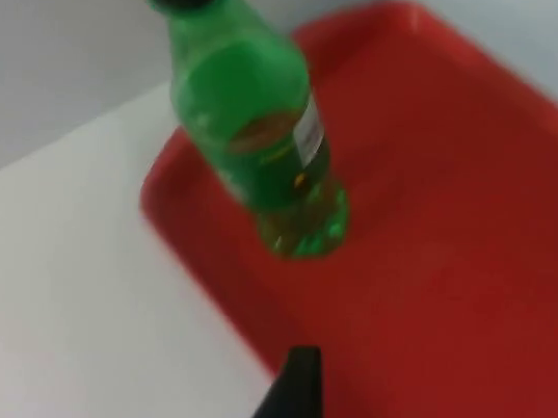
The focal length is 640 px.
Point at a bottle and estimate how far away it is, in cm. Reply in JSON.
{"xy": [240, 88], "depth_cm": 25.5}
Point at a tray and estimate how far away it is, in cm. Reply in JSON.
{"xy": [472, 314], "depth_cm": 38.3}
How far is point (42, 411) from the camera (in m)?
0.41
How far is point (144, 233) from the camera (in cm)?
45.0
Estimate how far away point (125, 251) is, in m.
0.45
